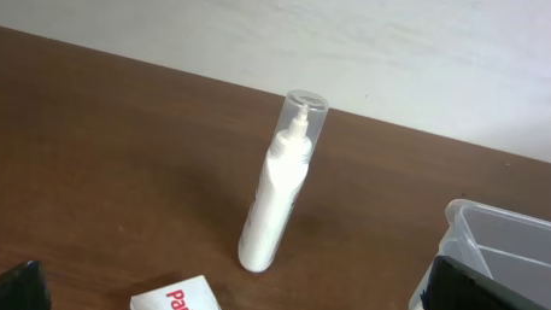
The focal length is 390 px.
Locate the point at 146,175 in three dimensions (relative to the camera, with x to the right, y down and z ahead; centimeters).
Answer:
(-12.8, 2.0, 37.9)

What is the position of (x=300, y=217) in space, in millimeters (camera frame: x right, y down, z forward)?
(24, 61, 389)

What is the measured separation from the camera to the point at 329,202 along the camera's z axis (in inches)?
16.74

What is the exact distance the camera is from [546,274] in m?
0.307

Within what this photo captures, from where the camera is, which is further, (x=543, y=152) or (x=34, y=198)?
(x=543, y=152)

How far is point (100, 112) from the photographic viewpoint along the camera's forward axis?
451mm

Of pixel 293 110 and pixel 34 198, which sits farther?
pixel 34 198

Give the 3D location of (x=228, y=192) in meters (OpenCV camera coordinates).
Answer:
(-0.048, 0.037, 0.392)

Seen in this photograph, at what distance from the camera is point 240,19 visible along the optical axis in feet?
1.896

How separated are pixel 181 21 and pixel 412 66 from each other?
1.174 feet

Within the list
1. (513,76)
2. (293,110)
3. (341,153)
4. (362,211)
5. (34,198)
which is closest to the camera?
(293,110)

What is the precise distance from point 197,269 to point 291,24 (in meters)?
0.405

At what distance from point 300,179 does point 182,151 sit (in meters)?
0.200

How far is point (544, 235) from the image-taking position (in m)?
0.291

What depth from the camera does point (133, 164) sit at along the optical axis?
1.268 feet

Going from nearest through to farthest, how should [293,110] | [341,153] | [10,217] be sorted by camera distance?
[293,110] → [10,217] → [341,153]

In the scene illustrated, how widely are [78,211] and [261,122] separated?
27.8cm

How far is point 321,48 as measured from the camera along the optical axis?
596 mm

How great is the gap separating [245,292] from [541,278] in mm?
220

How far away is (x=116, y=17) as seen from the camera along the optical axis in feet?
1.909

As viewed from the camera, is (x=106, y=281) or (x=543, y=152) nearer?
(x=106, y=281)

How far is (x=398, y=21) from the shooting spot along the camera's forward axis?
0.570m

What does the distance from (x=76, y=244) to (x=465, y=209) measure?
11.26 inches
